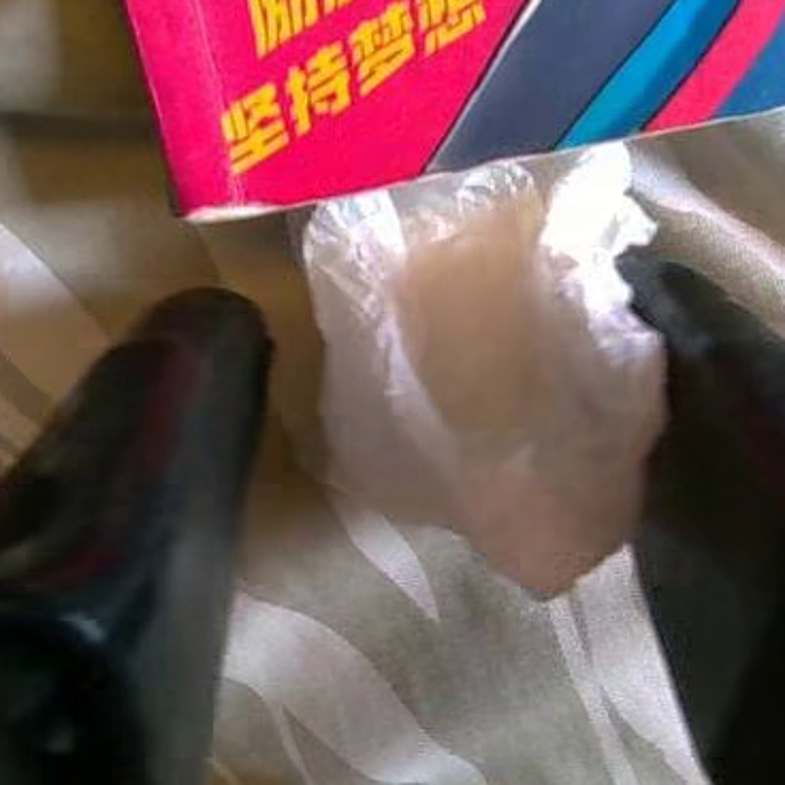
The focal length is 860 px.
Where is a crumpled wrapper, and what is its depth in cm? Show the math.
Pixel: (472, 385)
Edge pixels: (322, 401), (665, 360)
Size in the image = √((665 - 322)² + (401 - 360)²) = 345 px
Actual size ≈ 3.5 cm
Distance from the camera = focal length · actual size / size in the image = 860 · 3.5 / 345 = 8.7 cm
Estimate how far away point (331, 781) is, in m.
0.130
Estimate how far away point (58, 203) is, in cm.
9.9
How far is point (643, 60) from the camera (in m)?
0.079
